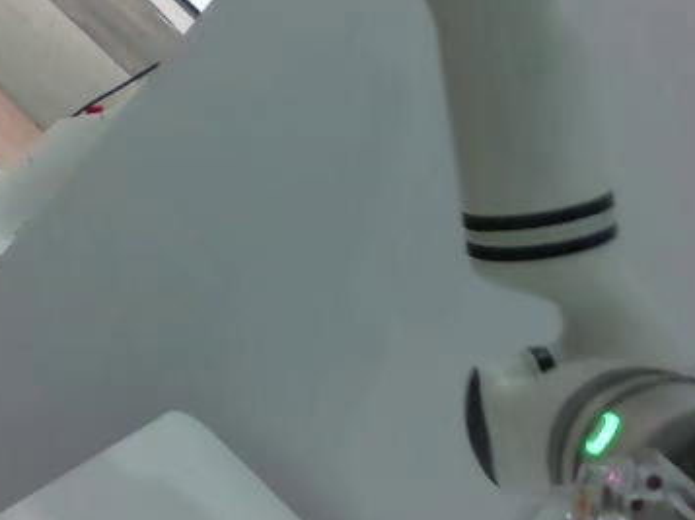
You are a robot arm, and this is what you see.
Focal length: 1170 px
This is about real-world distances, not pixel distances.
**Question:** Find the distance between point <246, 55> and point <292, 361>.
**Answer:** 8.0 inches

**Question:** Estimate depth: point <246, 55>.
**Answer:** 30.4 inches

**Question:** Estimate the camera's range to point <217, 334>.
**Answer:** 31.3 inches

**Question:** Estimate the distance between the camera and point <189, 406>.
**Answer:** 31.7 inches

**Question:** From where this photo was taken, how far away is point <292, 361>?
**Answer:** 30.9 inches

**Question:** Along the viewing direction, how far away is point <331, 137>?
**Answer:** 30.0 inches

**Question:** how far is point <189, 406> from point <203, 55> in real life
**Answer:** 9.4 inches

